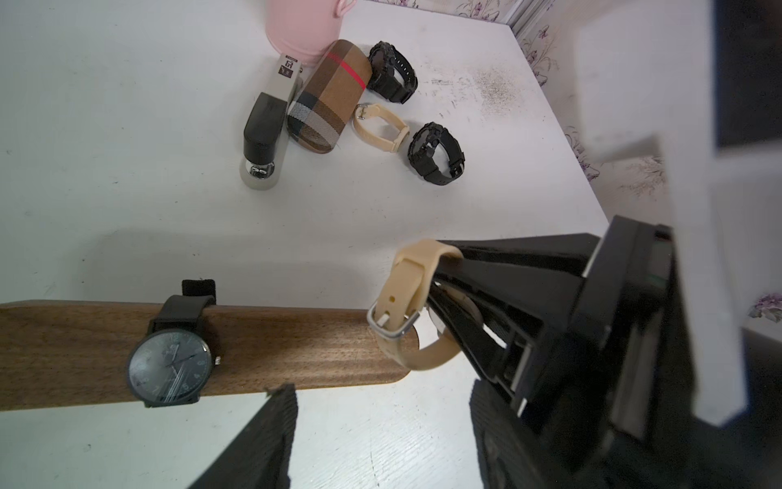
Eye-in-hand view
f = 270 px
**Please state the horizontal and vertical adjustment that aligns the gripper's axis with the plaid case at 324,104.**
6.9 cm to the left / 7.7 cm up

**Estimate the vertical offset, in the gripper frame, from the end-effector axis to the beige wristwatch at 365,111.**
6.8 cm up

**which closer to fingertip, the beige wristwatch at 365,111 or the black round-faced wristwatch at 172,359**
the black round-faced wristwatch

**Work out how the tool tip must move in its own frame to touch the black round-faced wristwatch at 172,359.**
11.8 cm to the left / 3.5 cm down / 4.5 cm forward

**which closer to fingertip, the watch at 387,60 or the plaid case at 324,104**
the plaid case

